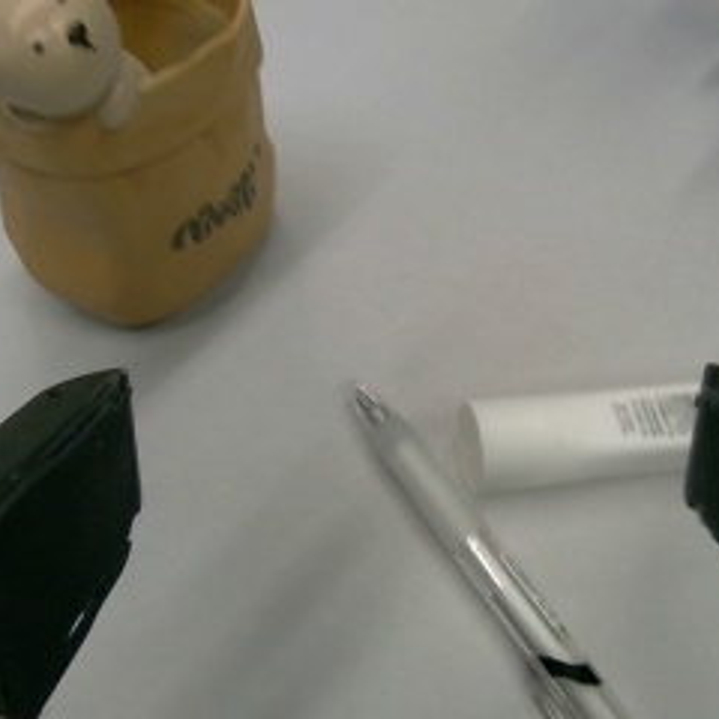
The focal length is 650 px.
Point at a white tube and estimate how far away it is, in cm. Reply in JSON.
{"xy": [543, 441], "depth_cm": 16.3}
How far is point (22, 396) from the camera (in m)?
0.190
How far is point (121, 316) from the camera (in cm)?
19.1
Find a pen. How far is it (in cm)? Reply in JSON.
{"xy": [552, 666], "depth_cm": 15.6}
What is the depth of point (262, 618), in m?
0.161
